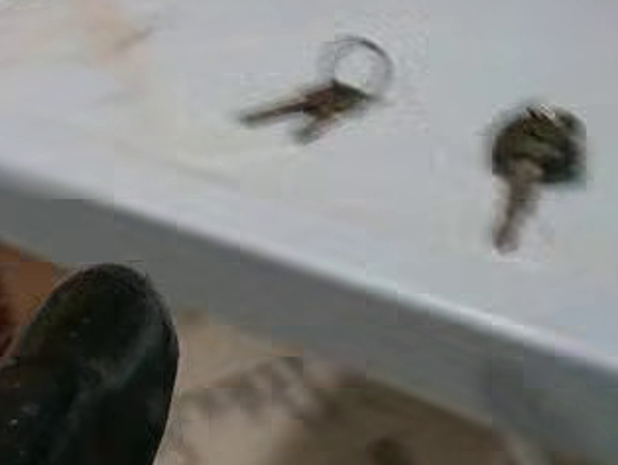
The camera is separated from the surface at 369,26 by 42 cm.
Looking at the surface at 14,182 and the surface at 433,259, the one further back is the surface at 14,182.
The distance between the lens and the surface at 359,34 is 41 cm.
